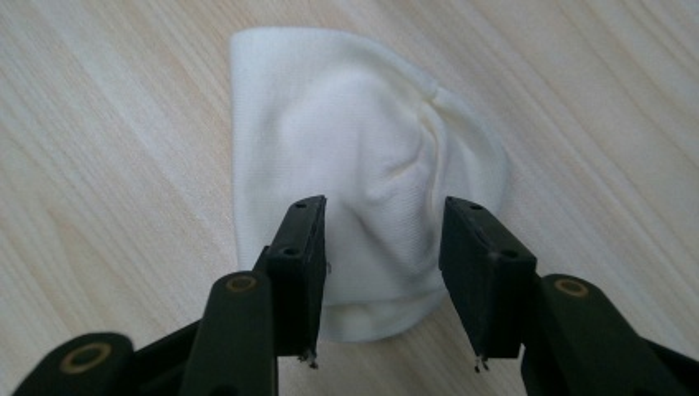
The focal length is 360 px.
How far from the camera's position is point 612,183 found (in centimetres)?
12.0

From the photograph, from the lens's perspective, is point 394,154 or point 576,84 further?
point 576,84

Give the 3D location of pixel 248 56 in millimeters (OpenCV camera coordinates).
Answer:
(-33, -47, 118)

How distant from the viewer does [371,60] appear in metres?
0.115

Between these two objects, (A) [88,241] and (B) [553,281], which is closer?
(B) [553,281]

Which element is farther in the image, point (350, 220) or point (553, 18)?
point (553, 18)

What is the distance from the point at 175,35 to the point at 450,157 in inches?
4.06

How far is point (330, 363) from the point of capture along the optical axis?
0.396 ft

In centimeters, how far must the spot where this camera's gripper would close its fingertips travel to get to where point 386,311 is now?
3.0

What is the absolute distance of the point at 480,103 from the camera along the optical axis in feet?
0.399

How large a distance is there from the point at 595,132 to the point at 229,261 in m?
0.132

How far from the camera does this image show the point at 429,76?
0.390ft

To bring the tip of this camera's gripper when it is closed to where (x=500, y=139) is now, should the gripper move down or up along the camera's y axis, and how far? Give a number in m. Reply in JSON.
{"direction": "up", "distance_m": 0.026}

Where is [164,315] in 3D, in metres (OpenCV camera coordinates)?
(-0.063, 0.040, 0.122)

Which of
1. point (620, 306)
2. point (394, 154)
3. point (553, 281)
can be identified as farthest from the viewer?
point (620, 306)

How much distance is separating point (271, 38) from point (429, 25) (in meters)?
0.054

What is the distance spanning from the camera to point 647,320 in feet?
0.388

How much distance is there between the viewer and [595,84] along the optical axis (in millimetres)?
121

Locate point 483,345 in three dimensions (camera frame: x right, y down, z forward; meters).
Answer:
(0.028, 0.030, 0.073)

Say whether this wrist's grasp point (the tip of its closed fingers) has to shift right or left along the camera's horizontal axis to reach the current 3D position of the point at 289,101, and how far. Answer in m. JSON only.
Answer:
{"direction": "left", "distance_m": 0.029}

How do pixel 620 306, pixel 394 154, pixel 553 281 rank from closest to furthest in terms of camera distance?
pixel 553 281 → pixel 394 154 → pixel 620 306

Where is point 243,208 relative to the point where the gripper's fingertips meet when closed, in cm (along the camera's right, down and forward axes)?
(-4.4, -0.3, 0.6)

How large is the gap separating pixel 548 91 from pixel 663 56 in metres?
0.040

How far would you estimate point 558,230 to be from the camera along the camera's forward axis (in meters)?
0.120

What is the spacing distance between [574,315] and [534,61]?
0.312 ft

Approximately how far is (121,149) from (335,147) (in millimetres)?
75

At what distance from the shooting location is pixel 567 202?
0.120 meters
